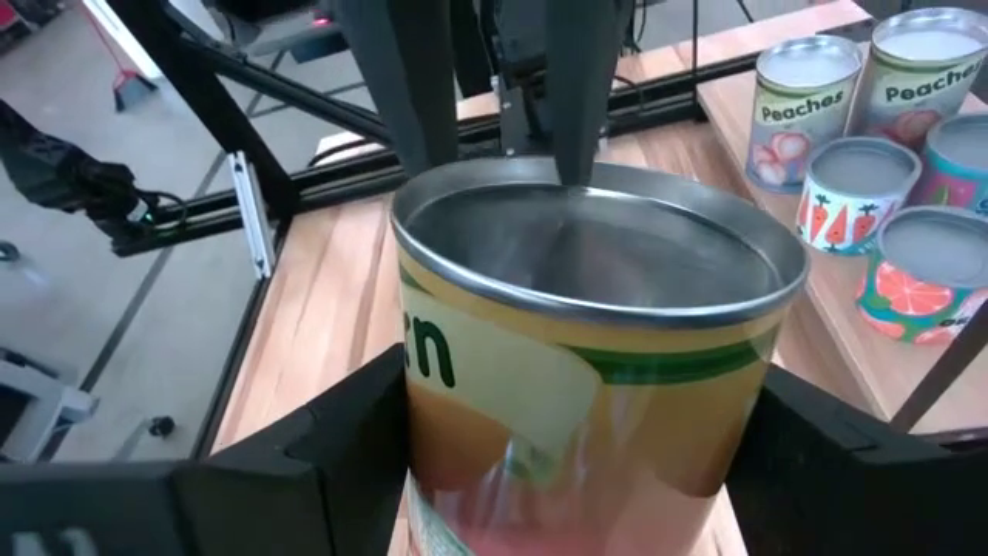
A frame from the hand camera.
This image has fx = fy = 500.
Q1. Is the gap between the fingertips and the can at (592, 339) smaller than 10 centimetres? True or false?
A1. True.

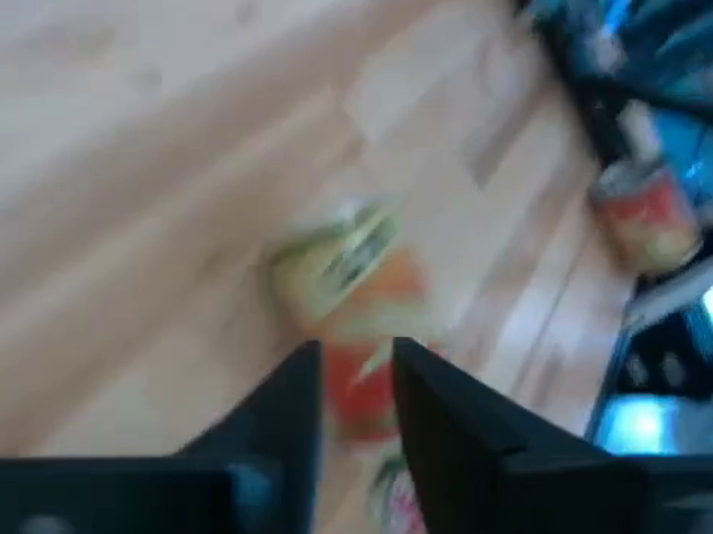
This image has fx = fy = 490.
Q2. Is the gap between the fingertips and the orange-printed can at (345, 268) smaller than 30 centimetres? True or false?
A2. True.

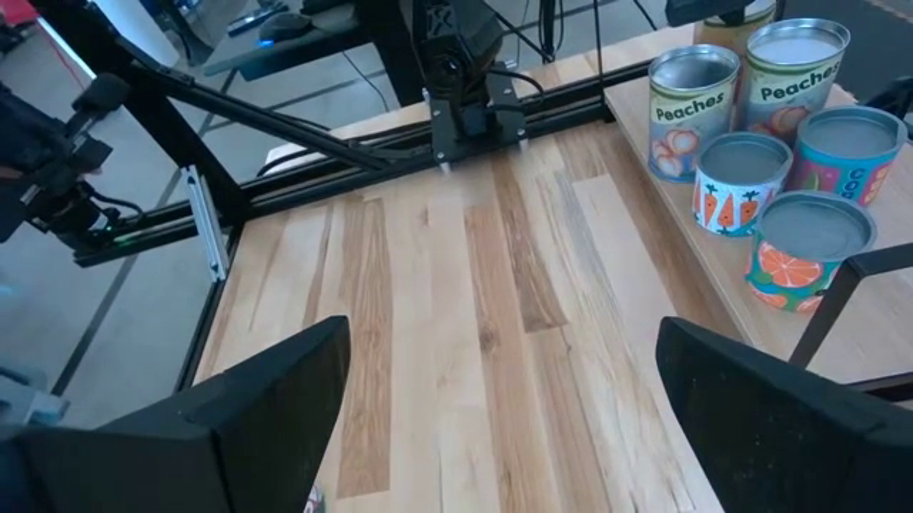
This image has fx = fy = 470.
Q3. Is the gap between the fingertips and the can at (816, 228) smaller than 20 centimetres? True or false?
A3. False.

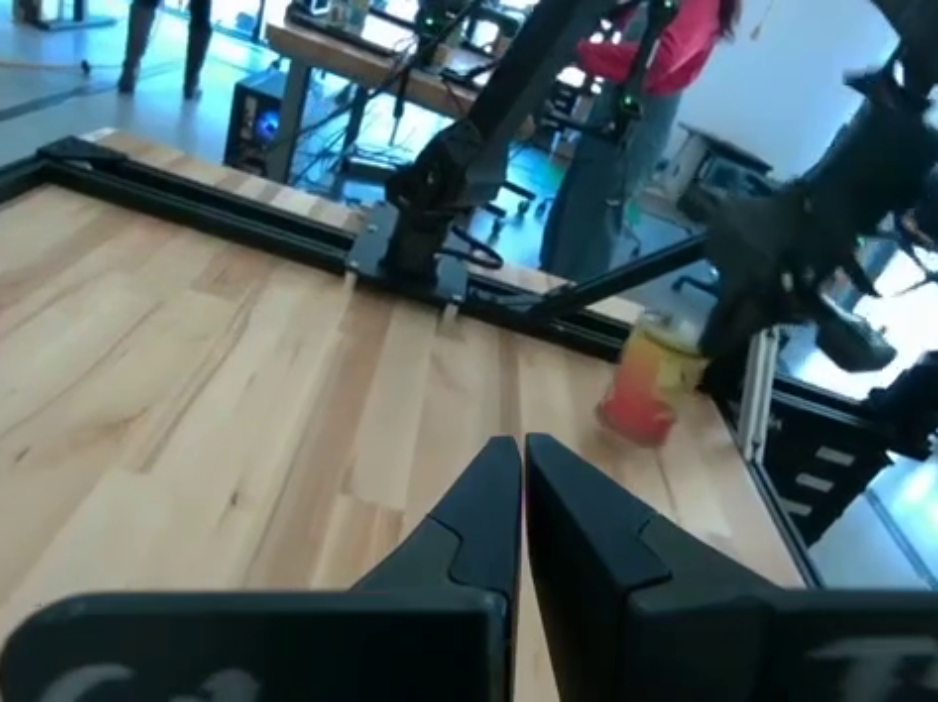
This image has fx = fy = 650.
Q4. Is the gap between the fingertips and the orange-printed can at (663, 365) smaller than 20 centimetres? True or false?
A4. False.

